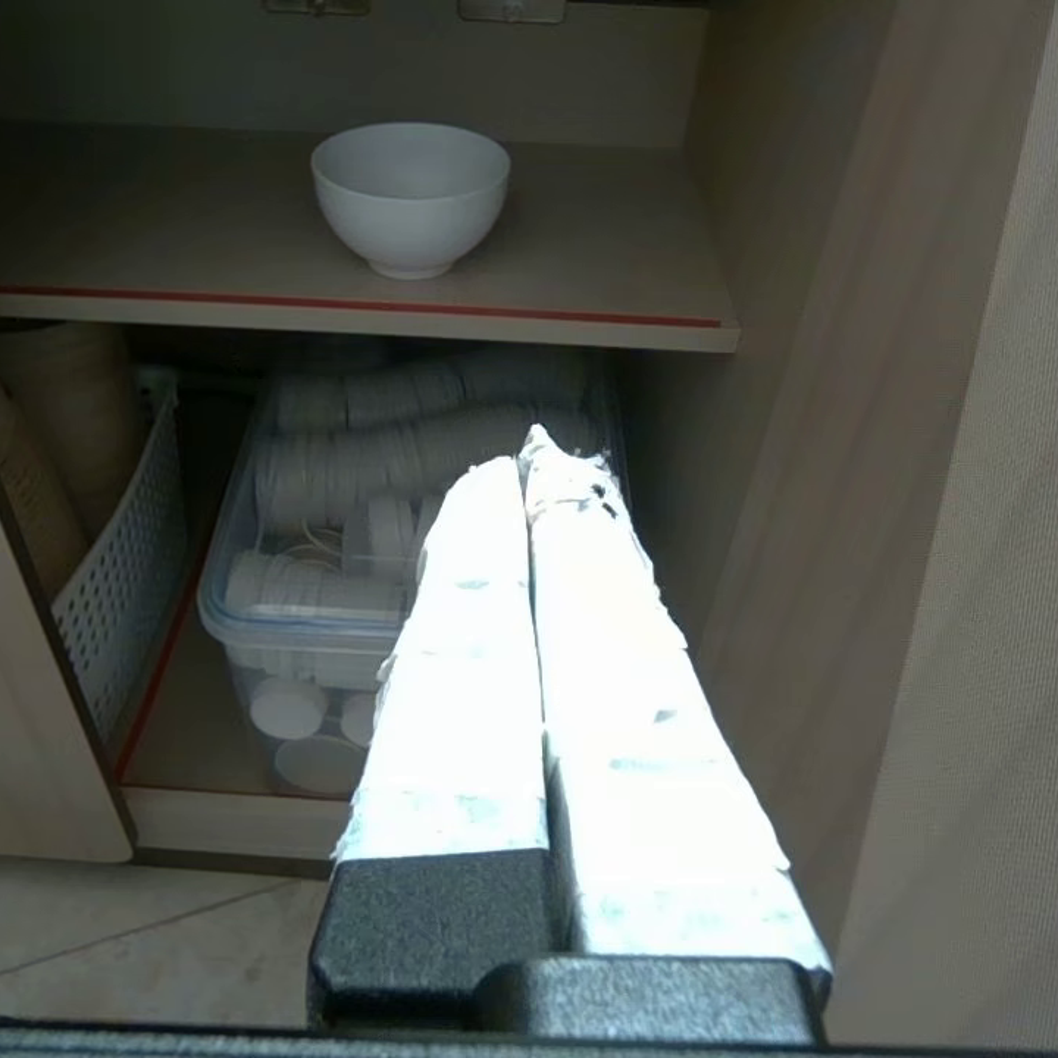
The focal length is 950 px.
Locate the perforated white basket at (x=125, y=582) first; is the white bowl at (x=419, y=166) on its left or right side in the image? Right.
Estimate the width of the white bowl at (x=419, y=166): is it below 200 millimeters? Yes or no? Yes.
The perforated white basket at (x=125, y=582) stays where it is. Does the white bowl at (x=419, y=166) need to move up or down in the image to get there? Down.
